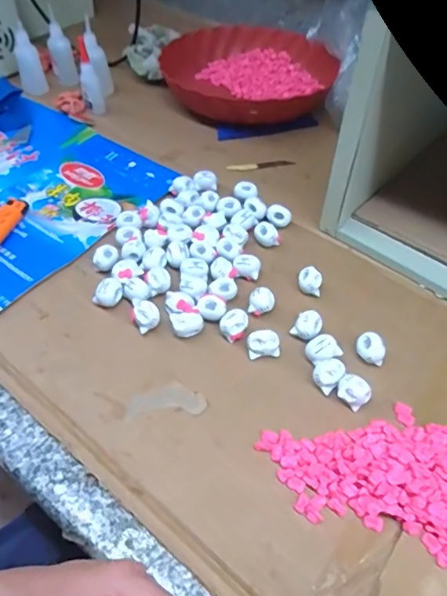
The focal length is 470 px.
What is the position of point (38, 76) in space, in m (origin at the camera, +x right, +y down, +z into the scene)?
(-0.263, -0.314, 0.667)

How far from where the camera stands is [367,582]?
0.944 feet

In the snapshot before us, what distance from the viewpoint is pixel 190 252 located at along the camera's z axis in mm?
449

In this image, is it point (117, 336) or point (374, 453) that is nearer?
point (374, 453)

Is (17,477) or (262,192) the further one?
(262,192)

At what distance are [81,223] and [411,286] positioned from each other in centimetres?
33.3

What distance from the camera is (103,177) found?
1.758ft

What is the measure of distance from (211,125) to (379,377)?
420 millimetres

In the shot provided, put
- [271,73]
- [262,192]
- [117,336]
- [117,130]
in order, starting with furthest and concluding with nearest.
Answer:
[271,73] > [117,130] > [262,192] > [117,336]

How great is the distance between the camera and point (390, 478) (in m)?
0.314

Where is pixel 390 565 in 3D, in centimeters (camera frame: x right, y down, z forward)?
(10.4, 16.6, 29.3)

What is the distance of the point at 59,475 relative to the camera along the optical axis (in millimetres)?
334

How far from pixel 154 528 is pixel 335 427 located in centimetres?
14.6

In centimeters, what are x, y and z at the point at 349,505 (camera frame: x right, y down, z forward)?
(8.4, 13.9, 31.5)

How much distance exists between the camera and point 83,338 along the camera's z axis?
0.405m

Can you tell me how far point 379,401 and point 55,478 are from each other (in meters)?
0.248

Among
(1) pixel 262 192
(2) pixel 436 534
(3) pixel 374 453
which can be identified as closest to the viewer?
(2) pixel 436 534

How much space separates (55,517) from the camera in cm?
31.7

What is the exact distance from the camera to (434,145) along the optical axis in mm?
565

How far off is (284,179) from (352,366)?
264mm

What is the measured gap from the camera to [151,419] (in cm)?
35.7

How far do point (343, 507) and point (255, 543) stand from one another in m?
0.063

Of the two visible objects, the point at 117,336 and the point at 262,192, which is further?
the point at 262,192
